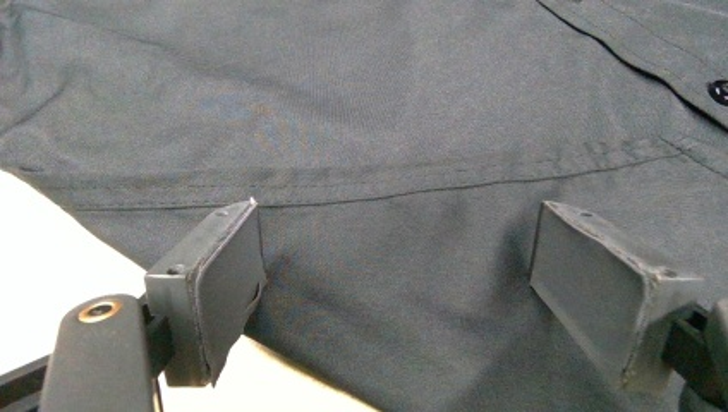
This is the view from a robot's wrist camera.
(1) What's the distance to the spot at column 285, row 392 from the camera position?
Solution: about 10.9 cm
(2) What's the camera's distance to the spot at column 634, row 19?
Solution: about 15.9 cm
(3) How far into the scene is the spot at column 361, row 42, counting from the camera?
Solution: about 15.8 cm
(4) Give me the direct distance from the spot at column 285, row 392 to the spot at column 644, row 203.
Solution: about 12.7 cm
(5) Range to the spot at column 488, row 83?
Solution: about 14.5 cm
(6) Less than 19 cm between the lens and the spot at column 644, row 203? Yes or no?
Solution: yes
